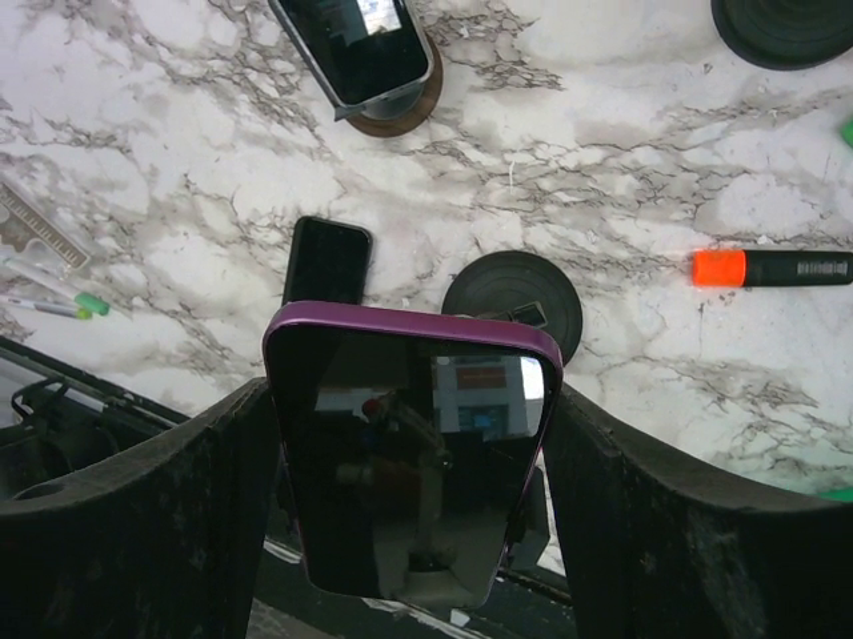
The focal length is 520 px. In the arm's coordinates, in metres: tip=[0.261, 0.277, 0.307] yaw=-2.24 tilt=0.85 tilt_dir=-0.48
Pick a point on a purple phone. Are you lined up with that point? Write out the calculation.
Purple phone: at (413, 413)
Spot straight below the gripper: (410, 391)
Error right in the picture ≈ 0.004 m
Error up in the picture ≈ -0.003 m
Picture right, in the arm's axes = (cos(yaw), sin(yaw)) = (cos(-2.24), sin(-2.24)) = (-0.620, -0.784)
Picture up, in the arm's axes = (-sin(yaw), cos(yaw)) = (0.784, -0.620)
Move = error right · picture right + error up · picture up = 0.004 · (-0.620, -0.784) + (-0.003) · (0.784, -0.620) = (-0.005, -0.001) m
New position = tip + move = (0.261, 0.277) + (-0.005, -0.001) = (0.256, 0.276) m
Length of the move = √((-0.005)² + (-0.001)²) = 0.005 m
Lined up (within 0.02 m)? 0.005 < 0.02, so yes
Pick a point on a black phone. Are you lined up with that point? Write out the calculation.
Black phone: at (329, 252)
Spot straight below the gripper: (410, 391)
Error right in the picture ≈ -0.141 m
Error up in the picture ≈ 0.069 m
Picture right, in the arm's axes = (cos(yaw), sin(yaw)) = (cos(-2.24), sin(-2.24)) = (-0.620, -0.784)
Picture up, in the arm's axes = (-sin(yaw), cos(yaw)) = (0.784, -0.620)
Move = error right · picture right + error up · picture up = -0.141 · (-0.620, -0.784) + 0.069 · (0.784, -0.620) = (0.142, 0.068) m
New position = tip + move = (0.261, 0.277) + (0.142, 0.068) = (0.403, 0.345) m
Length of the move = √(0.142² + 0.068²) = 0.157 m
Lined up (within 0.02 m)? 0.157 ≥ 0.02, so no
